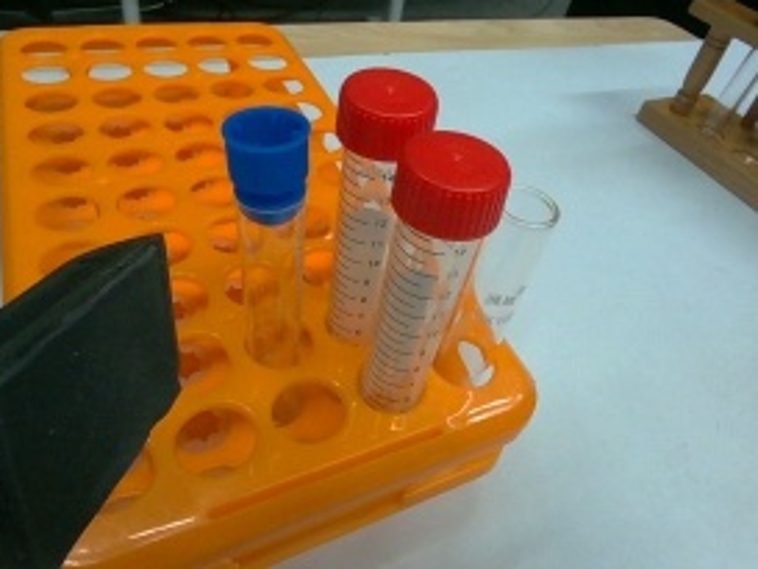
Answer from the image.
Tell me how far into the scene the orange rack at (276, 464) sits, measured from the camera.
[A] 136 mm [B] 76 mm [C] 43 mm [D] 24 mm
[A] 136 mm

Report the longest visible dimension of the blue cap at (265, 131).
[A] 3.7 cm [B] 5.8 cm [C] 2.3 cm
[C] 2.3 cm

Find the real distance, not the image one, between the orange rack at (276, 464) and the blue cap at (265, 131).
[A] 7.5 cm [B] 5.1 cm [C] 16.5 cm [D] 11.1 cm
[A] 7.5 cm

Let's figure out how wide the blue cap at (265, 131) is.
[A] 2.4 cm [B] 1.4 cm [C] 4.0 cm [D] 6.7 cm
[B] 1.4 cm

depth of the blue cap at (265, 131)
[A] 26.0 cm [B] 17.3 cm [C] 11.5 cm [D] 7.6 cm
[C] 11.5 cm

